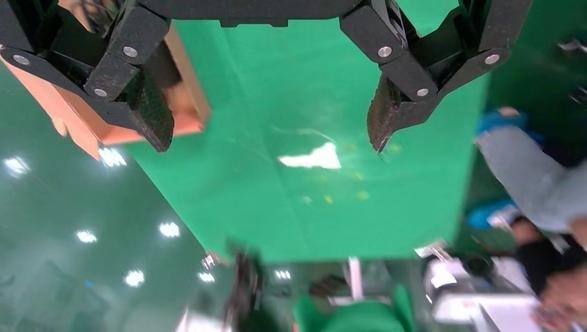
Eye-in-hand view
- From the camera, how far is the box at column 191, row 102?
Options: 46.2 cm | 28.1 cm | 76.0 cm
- 46.2 cm
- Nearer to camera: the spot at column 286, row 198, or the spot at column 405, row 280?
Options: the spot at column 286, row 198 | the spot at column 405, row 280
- the spot at column 286, row 198
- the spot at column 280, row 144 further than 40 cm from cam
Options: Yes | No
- Yes
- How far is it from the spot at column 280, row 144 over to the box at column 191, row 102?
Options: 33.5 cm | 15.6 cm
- 15.6 cm
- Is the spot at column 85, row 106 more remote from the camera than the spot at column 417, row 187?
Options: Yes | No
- No
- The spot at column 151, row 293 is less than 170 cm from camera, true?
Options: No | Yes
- No
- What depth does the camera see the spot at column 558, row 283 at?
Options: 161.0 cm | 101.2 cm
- 101.2 cm
